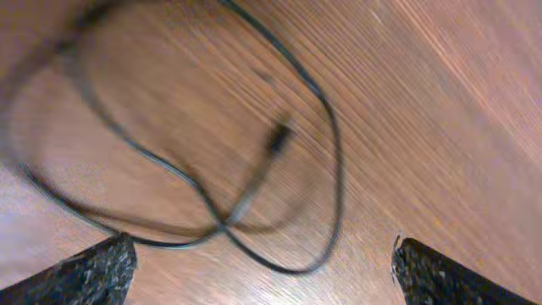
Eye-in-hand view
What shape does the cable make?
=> The cable lies in loose, curved loops that cross over themselves.
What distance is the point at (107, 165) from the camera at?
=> Estimated at 152 millimeters.
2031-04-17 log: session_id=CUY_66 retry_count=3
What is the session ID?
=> CUY_66
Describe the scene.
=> A thin, dark cable lies loosely coiled on a brown surface with a wood-like grain. Part of the view is blurry, and two dark gripper tips show at the bottom left and bottom right.
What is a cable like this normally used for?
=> It is normally used to carry power or signals between devices.
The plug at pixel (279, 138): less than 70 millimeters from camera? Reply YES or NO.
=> NO
